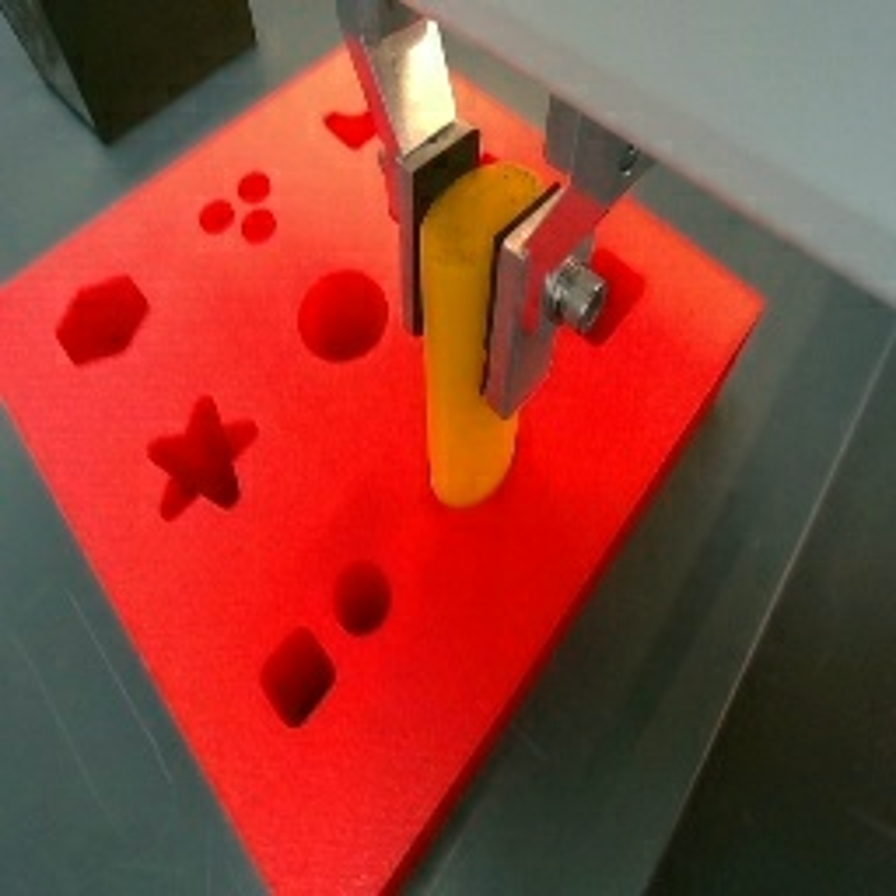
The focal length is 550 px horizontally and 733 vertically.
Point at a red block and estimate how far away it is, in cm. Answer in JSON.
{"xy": [337, 649], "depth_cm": 16.2}
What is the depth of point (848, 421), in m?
0.251
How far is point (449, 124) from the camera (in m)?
0.134
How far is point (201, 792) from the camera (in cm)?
19.2
